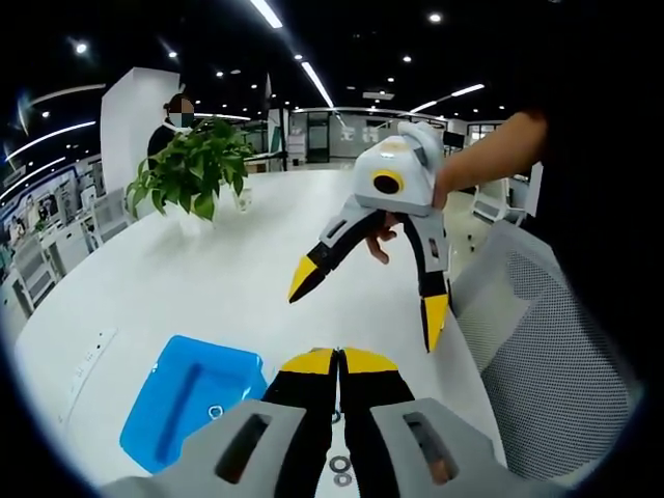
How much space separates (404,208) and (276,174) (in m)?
1.497

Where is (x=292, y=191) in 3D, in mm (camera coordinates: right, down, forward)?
(-210, -277, 1004)

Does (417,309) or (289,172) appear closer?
(417,309)

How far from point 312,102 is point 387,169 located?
20.303 feet

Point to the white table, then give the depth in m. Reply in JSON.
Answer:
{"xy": [259, 260], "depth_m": 0.449}

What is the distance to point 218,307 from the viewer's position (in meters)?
0.315

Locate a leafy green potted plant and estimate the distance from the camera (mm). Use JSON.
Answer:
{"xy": [191, 170], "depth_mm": 404}

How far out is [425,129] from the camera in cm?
16.4

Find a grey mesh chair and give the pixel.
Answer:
(549, 363)

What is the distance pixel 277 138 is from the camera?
169.8 cm

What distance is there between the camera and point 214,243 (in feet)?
1.715

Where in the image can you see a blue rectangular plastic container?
(175,399)

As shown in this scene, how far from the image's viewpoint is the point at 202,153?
0.417 metres

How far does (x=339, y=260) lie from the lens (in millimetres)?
233

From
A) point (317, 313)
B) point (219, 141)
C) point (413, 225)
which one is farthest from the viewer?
point (219, 141)

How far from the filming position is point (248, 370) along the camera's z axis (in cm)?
19.5

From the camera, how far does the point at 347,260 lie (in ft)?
1.470

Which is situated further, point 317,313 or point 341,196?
point 341,196

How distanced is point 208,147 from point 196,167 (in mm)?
65

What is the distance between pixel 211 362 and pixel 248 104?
5.836m

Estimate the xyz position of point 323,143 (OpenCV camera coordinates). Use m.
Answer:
(-0.361, -2.917, 5.535)
